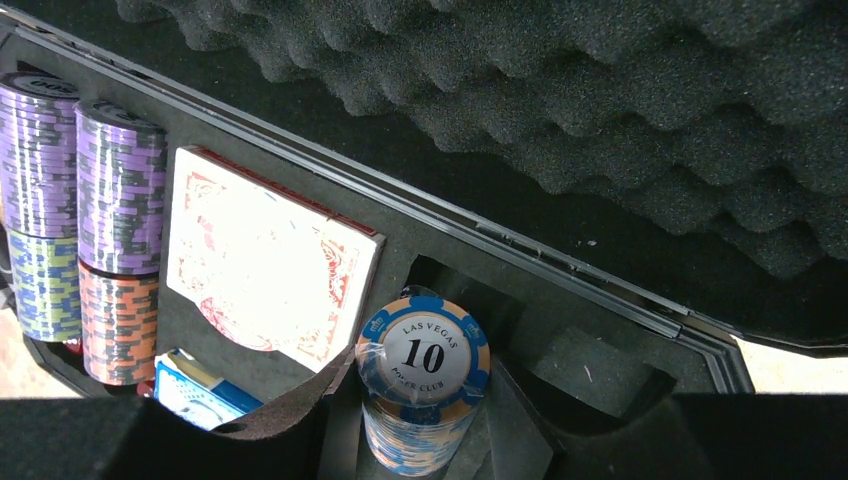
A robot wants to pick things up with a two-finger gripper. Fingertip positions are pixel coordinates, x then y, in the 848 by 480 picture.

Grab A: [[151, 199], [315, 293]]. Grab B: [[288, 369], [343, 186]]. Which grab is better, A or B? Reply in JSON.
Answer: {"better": "B", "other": "finger_hits_object"}

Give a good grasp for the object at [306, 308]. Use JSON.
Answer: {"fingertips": [[289, 362], [319, 186]]}

